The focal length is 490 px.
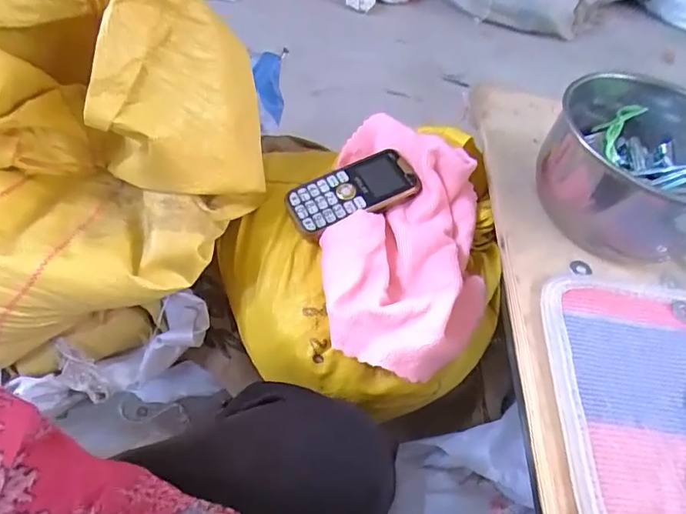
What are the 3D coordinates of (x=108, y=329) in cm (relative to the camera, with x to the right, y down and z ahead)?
(-24.4, 7.6, 50.8)

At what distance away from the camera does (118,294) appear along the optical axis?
15.74 inches

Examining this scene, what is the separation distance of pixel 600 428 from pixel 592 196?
189mm

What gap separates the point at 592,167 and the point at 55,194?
470 mm

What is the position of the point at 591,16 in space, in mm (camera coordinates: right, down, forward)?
(1121, -1084, 2205)

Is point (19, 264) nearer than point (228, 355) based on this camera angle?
Yes

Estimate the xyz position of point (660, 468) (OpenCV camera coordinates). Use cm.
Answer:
(19.7, 13.2, 30.4)

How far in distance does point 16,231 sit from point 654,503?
0.490 m

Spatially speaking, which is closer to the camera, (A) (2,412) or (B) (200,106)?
(A) (2,412)

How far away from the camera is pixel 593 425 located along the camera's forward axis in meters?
0.319

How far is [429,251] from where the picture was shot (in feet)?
1.523

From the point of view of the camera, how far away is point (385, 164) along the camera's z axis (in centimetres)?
48.6

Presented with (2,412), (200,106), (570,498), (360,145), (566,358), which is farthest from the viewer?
(360,145)

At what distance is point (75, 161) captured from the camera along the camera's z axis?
462 millimetres

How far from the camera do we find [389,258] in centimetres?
46.0

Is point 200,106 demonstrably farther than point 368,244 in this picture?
No

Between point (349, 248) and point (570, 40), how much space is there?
2.297m

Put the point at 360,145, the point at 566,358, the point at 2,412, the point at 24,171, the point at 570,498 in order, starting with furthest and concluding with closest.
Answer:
the point at 360,145 > the point at 24,171 > the point at 566,358 > the point at 570,498 > the point at 2,412

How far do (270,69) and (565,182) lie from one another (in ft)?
1.658

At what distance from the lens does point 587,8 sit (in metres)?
2.175

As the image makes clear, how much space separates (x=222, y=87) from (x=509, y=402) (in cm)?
40.6

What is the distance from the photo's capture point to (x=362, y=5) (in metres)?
2.421

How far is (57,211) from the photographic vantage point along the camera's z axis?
430 mm
